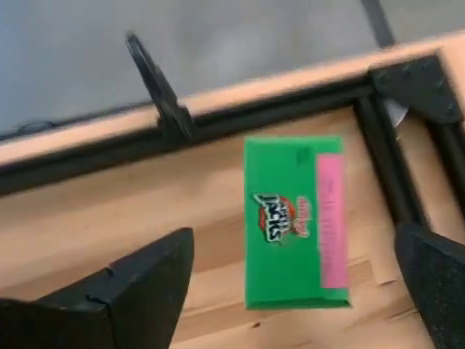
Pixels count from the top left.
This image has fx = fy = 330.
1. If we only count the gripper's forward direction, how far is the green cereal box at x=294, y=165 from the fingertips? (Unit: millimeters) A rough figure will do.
30
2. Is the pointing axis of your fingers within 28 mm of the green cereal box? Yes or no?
yes
